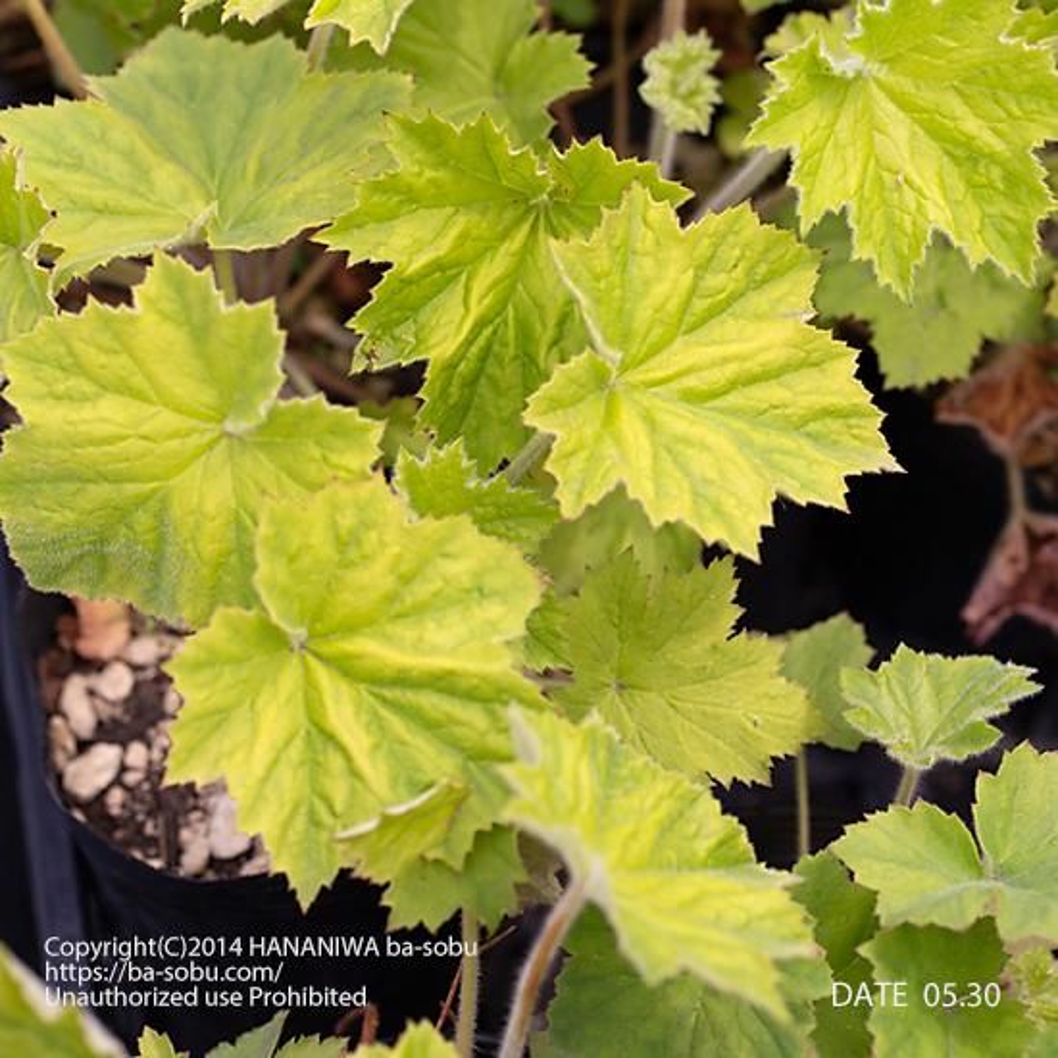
Operator: For this image, is the green leaf at [356, 674] less than 250 millimetres away from the camera?
(1) No (2) Yes
Robot: 1
Operator: Find the depth of the hairy stem at [803, 806].
(1) 476 millimetres (2) 1071 millimetres (3) 317 millimetres (4) 714 millimetres
Robot: 1
Operator: Out of the surface at [785, 327] and the pebble at [79, 706], which one is the farther away?
(1) the pebble at [79, 706] (2) the surface at [785, 327]
Robot: 1
Operator: How far off is the pebble at [79, 706] from the hairy stem at [803, 806]?
(1) 81 millimetres (2) 156 millimetres
Robot: 2
Operator: From the camera, how far is the surface at [535, 45]?
(1) 479 millimetres (2) 255 millimetres
Robot: 1
Operator: I'd like to know the distance between the green leaf at [356, 674] and the surface at [785, 327].
(1) 96 millimetres (2) 50 millimetres
Robot: 1
